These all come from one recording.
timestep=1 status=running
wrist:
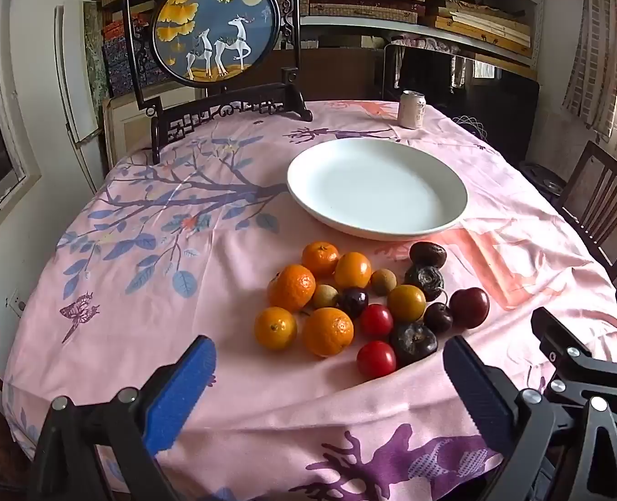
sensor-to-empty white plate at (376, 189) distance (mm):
388
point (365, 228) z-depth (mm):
282
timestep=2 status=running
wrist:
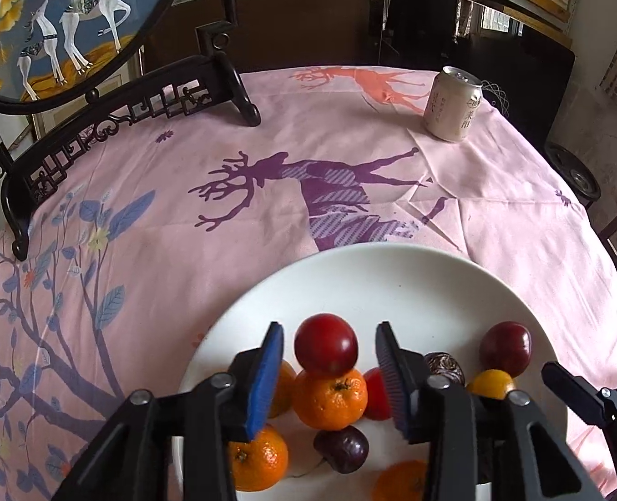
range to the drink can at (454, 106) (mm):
265
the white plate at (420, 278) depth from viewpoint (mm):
178
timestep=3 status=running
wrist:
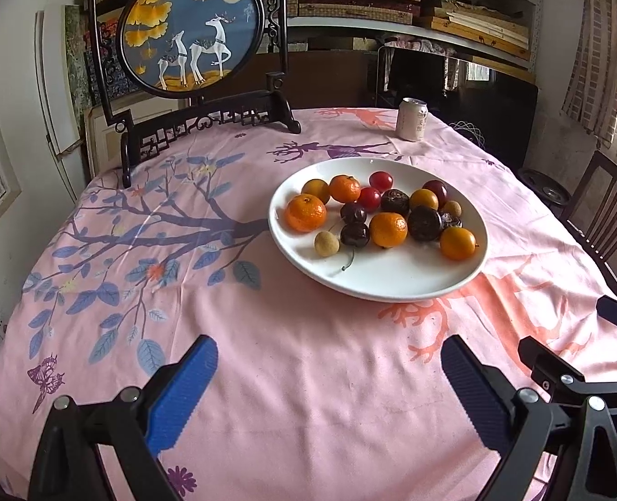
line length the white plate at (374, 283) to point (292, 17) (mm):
1255
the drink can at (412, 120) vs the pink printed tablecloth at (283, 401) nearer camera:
pink printed tablecloth
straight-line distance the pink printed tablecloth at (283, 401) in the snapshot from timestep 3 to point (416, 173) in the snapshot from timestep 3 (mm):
342
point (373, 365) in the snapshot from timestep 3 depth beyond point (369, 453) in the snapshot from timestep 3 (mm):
54
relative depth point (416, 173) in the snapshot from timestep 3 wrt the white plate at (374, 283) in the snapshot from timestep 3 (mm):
115
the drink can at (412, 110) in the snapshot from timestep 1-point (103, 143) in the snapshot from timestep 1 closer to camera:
drink can at (412, 110) in the snapshot from timestep 1
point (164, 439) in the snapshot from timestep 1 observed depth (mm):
63
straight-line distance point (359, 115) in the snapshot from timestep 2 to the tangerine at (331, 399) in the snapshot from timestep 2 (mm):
330
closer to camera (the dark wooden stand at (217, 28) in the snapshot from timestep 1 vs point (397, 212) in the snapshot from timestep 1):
point (397, 212) in the snapshot from timestep 1
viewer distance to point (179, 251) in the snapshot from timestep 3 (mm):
307
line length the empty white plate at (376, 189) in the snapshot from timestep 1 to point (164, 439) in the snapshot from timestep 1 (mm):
383
